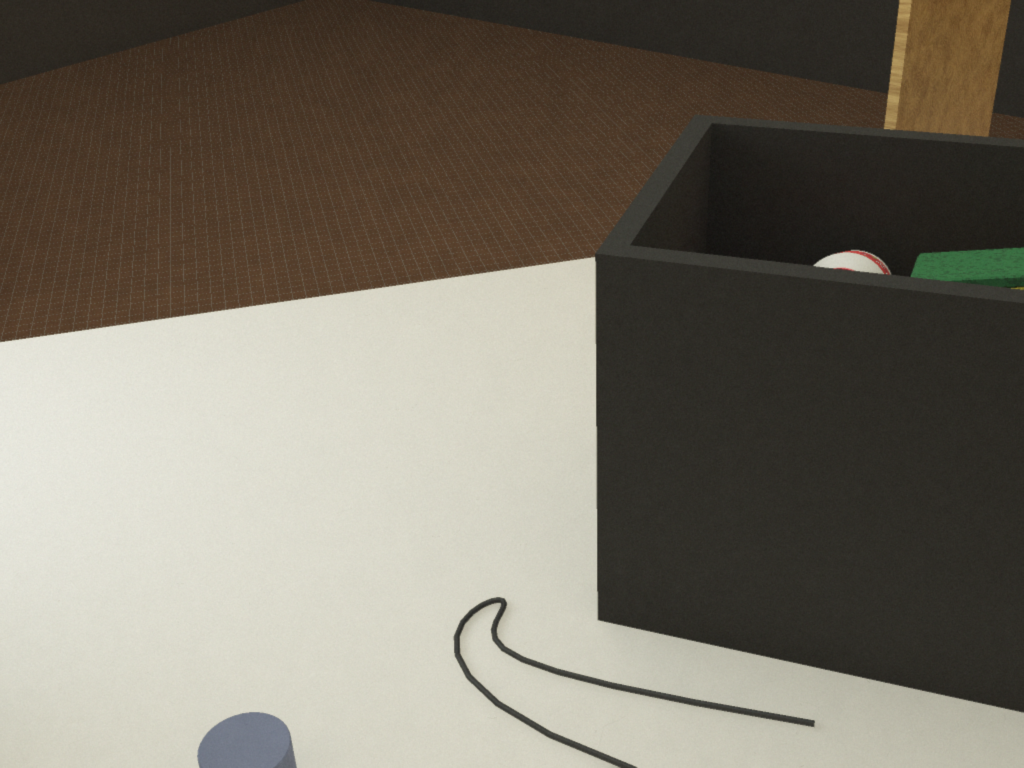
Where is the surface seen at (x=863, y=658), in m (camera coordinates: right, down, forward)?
(0.177, 0.139, 0.608)

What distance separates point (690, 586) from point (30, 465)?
46.1cm

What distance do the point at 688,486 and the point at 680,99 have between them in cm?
304.7

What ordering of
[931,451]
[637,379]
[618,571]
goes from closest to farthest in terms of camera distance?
1. [931,451]
2. [637,379]
3. [618,571]

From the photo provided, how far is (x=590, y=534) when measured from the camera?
2.376ft

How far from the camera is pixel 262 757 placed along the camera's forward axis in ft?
1.771

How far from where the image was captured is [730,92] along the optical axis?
11.553 feet

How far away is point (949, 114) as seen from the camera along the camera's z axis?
89.9cm

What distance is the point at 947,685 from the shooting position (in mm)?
598

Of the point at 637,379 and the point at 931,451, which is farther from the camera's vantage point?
the point at 637,379

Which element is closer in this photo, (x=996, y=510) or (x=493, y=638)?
(x=996, y=510)

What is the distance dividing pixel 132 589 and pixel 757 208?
0.427 metres

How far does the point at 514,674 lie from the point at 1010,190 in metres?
0.372

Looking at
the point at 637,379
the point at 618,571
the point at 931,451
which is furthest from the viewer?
the point at 618,571

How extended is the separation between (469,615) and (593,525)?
10.9 centimetres

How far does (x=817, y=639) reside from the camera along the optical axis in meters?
0.612

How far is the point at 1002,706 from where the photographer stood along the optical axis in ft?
1.944

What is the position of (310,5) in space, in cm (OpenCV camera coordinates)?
(-77.9, -146.3, 465.5)

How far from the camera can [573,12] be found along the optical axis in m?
4.064

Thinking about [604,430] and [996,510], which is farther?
[604,430]

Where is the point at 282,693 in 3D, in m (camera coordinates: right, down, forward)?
(-0.118, 0.160, 0.622)

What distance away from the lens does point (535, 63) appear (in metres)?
3.858

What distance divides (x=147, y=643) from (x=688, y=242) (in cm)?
37.3
